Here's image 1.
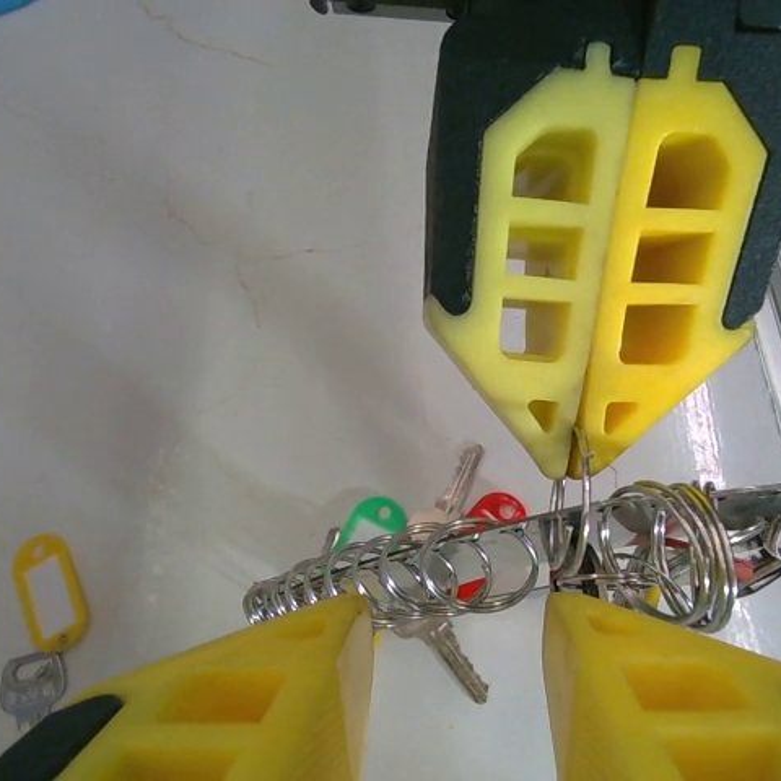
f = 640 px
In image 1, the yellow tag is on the left.
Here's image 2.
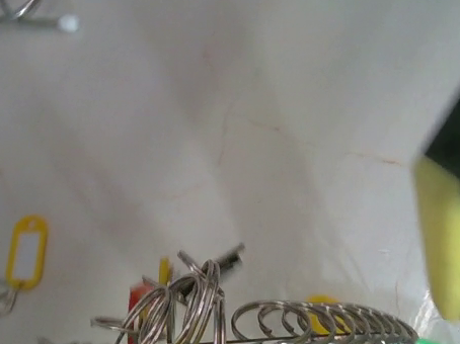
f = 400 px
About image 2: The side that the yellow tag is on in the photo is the left.
